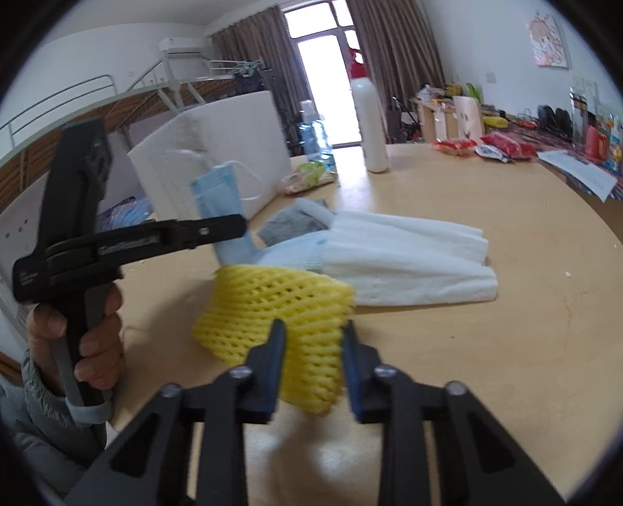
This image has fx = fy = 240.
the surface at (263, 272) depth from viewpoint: 137 mm
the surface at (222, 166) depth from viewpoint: 173 mm
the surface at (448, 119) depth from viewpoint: 1127 mm
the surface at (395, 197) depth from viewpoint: 260 mm
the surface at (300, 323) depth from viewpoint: 118 mm
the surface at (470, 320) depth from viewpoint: 119 mm
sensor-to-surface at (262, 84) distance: 2455 mm
